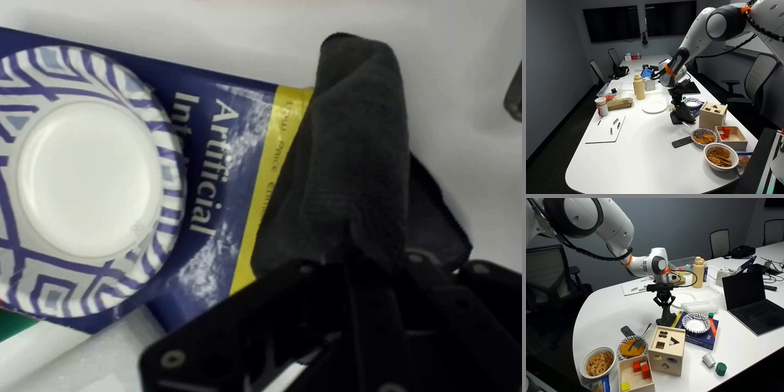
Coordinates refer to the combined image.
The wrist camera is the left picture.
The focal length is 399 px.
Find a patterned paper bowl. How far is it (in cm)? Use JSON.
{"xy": [86, 179], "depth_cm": 25.4}
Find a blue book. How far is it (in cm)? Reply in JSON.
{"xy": [221, 163], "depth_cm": 24.0}
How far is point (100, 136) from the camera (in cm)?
25.0
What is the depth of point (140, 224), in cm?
24.9
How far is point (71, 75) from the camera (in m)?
0.221
